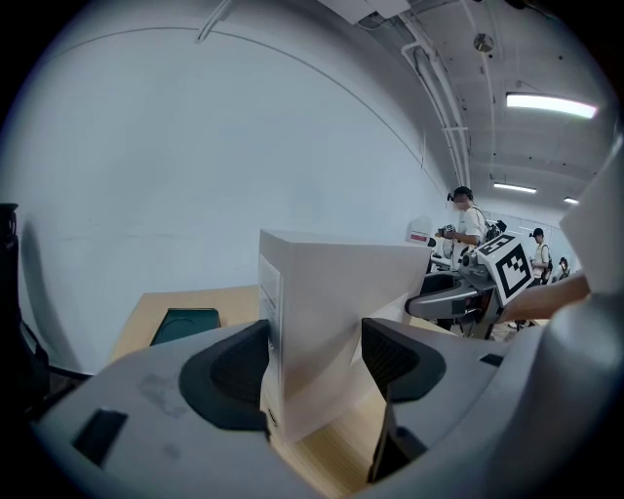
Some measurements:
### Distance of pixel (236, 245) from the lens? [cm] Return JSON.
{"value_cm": 62.3}

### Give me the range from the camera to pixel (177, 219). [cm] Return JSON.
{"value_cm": 45.8}

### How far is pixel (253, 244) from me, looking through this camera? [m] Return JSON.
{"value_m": 0.667}

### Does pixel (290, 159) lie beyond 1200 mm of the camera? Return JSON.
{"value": false}

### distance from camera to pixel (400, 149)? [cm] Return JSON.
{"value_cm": 123.6}

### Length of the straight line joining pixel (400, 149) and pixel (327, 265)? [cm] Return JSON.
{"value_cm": 180.0}

